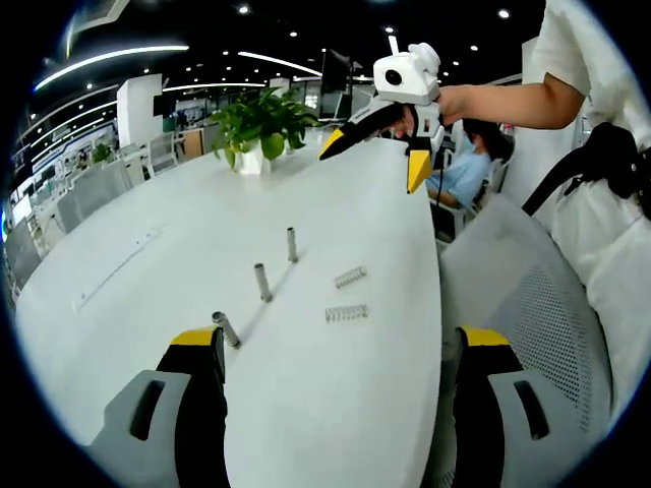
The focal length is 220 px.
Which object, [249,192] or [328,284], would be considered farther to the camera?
[249,192]

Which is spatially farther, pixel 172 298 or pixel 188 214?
pixel 188 214

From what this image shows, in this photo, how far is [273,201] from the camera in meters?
0.511

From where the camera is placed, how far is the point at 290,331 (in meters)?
0.232

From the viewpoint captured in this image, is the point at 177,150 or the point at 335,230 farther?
the point at 177,150

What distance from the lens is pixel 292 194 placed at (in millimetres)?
548

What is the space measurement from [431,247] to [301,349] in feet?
0.985

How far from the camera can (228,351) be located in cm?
19.9

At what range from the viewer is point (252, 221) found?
430 millimetres

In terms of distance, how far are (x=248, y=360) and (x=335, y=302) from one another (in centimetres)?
13.3

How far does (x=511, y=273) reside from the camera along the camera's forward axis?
0.672 ft

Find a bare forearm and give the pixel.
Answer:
(509, 101)

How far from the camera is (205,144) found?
372.2 cm

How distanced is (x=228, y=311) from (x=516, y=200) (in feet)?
9.959

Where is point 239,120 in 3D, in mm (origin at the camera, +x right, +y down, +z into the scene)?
(-292, -359, 536)

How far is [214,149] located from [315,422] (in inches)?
33.11

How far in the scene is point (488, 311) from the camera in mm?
215

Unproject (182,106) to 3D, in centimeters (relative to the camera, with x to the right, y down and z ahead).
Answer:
(-427.5, -370.5, 401.2)
